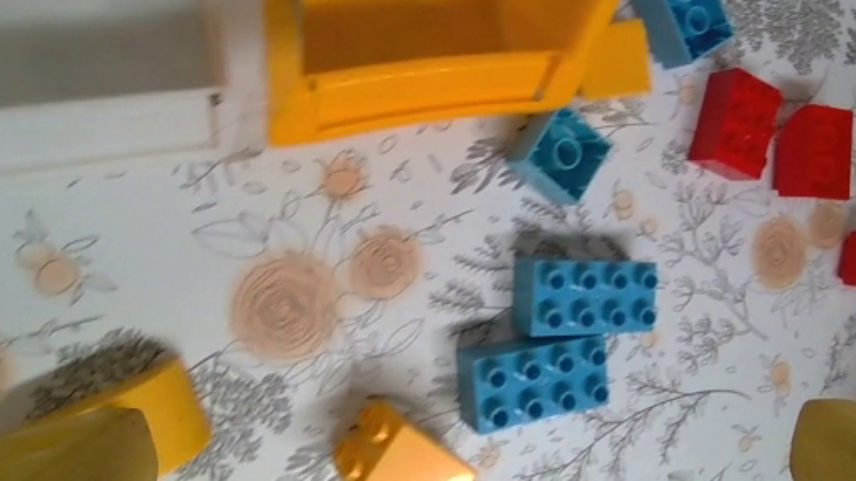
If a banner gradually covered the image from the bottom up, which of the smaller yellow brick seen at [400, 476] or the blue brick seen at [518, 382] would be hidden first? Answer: The smaller yellow brick.
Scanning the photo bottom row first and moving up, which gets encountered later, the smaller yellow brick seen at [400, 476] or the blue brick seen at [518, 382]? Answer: The blue brick.
